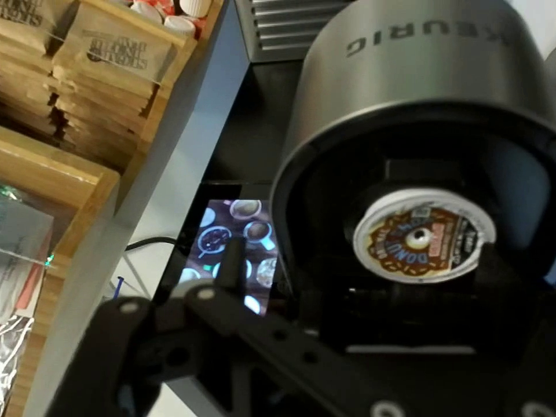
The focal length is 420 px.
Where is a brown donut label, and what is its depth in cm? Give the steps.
Pixel: (421, 244)
Endpoints: (366, 242), (477, 242)
Span in the image = 477 - 366 = 111 px
Actual span ~ 4.0 cm
Distance = focal length * actual span / span in the image = 420 * 4.0 / 111 = 15.1 cm
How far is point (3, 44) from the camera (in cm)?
27.1
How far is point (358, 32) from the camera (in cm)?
17.0
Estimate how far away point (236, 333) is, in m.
0.092
